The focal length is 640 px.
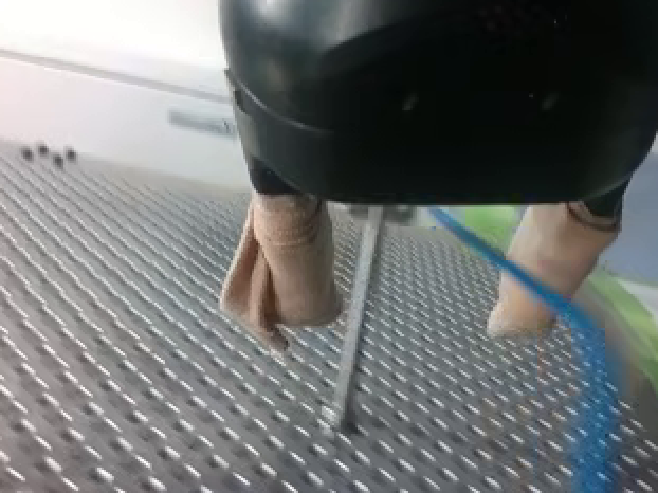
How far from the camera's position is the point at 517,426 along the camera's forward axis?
34.2 centimetres

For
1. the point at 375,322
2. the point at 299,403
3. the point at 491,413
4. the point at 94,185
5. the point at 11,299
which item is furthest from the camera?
the point at 94,185

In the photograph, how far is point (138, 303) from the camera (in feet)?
1.329

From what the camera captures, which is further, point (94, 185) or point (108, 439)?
point (94, 185)

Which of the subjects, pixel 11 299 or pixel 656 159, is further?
pixel 656 159

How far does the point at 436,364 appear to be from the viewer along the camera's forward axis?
39.6 centimetres

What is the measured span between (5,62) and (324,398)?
3.276 ft

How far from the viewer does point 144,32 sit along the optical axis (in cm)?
123.0

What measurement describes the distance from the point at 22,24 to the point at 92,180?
77.7cm

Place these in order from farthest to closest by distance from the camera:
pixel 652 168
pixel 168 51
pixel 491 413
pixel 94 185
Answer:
pixel 168 51 > pixel 652 168 > pixel 94 185 > pixel 491 413

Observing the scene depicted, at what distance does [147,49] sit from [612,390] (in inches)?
42.58

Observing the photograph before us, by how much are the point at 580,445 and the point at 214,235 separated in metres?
0.330

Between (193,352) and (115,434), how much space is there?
8.2 cm

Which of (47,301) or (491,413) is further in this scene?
(47,301)

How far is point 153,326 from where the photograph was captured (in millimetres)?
379

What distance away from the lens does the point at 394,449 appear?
30.4 centimetres

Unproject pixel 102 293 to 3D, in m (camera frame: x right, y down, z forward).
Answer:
(-0.138, 0.029, 0.409)

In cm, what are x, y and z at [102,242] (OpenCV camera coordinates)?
(-16.4, -0.3, 48.5)

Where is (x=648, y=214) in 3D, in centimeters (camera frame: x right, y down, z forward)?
(45.6, -4.6, 88.8)

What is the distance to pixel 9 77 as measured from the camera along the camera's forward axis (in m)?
1.106

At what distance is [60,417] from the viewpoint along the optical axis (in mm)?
289

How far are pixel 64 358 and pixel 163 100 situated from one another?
84.2 cm

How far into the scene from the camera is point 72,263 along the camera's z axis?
1.449ft
